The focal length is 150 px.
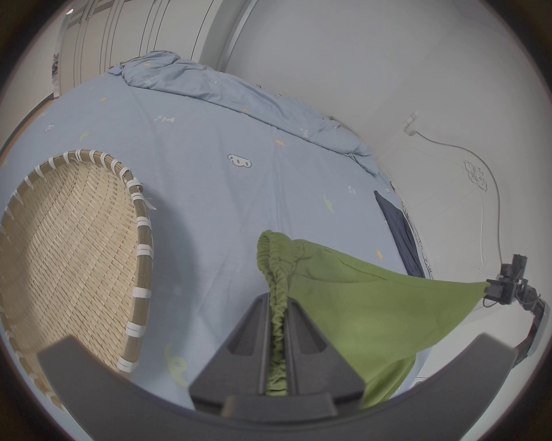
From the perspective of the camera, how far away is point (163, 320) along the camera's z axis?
117mm

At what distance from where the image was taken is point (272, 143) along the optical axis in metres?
0.400

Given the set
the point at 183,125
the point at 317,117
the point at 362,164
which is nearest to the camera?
the point at 183,125

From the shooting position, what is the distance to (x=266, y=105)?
0.472 m

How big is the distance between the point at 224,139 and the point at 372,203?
579 millimetres

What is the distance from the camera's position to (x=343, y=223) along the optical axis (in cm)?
36.3

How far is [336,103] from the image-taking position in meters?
1.206

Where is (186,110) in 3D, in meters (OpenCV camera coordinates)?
(-0.249, -0.305, 0.312)

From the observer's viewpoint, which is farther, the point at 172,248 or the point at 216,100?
the point at 216,100

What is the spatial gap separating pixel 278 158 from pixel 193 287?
13.46 inches

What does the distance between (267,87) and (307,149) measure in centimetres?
115.6

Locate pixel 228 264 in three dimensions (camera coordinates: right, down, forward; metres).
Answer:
(-0.063, 0.058, 0.187)

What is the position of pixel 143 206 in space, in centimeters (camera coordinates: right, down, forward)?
(-11.7, -1.2, 10.3)

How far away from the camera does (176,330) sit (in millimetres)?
119

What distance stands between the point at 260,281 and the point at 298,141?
491 millimetres

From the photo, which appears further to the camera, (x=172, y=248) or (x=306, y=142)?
(x=306, y=142)

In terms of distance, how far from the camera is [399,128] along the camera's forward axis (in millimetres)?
933

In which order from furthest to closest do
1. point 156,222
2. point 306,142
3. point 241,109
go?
point 306,142, point 241,109, point 156,222

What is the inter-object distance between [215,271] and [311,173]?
0.360m

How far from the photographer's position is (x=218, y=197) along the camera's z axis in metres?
0.229

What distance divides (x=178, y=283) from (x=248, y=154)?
11.51 inches

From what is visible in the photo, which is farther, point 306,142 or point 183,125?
point 306,142

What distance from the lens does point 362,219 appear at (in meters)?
0.429
